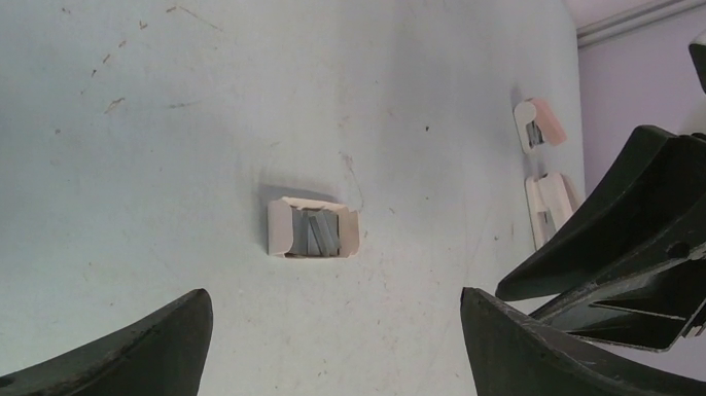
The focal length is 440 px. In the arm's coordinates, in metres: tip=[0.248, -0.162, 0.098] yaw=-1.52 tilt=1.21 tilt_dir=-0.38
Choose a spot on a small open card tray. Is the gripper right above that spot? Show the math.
Small open card tray: at (278, 226)
Spot straight below the gripper: (192, 302)
Offset right in the picture ≈ 0.042 m
Offset up in the picture ≈ 0.040 m
Picture right, in the arm's axes = (cos(yaw), sin(yaw)) = (cos(-1.52), sin(-1.52)) = (0.051, -0.999)
Picture up, in the arm's axes = (-sin(yaw), cos(yaw)) = (0.999, 0.051)
Move = offset right · picture right + offset up · picture up = 0.042 · (0.051, -0.999) + 0.040 · (0.999, 0.051) = (0.042, -0.040) m
Goal = tip + move = (0.248, -0.162) + (0.042, -0.040) = (0.290, -0.202) m
Distance to move = √(0.042² + (-0.040)²) = 0.058 m
Lined up (within 0.02 m)? 0.058 ≥ 0.02, so no
